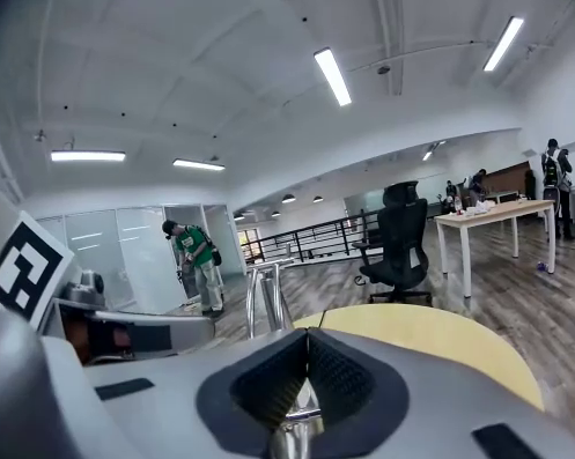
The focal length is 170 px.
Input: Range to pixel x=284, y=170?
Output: 4.50 m
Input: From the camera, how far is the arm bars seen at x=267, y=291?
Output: 0.21 m
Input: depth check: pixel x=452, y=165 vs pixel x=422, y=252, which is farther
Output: pixel x=452, y=165
